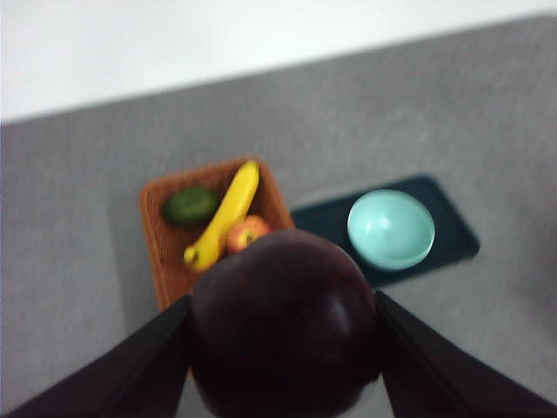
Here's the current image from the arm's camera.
Judging by depth only, is the wicker basket @ (x=165, y=252) nearer to the viewer than the plum @ (x=282, y=323)?
1: Yes
2: No
Answer: 2
Is the point at (x=133, y=208) nearer the camera than the point at (x=442, y=106), or is it the reverse?
1: the point at (x=133, y=208)
2: the point at (x=442, y=106)
Answer: 1
When you look at this picture and think about how far things are from the camera, which would you say is nearer, the point at (x=528, y=252) or the point at (x=530, y=31)?
1: the point at (x=528, y=252)
2: the point at (x=530, y=31)
Answer: 1
farther from camera: the point at (x=438, y=346) or the point at (x=231, y=189)?
1: the point at (x=438, y=346)
2: the point at (x=231, y=189)
Answer: 2
Find the depth of the green fruit @ (x=190, y=205).
1: 898 millimetres
2: 574 millimetres
Answer: 2
What's the 3D distance the green fruit @ (x=190, y=205) to the point at (x=231, y=189)?
1: 64 millimetres
2: 225 millimetres
3: 120 millimetres
4: 420 millimetres
Answer: 1
Tell me the distance from the viewpoint to the point at (x=432, y=262).
1: 5541 millimetres
2: 2641 millimetres
3: 600 millimetres
4: 1259 millimetres
Answer: 3
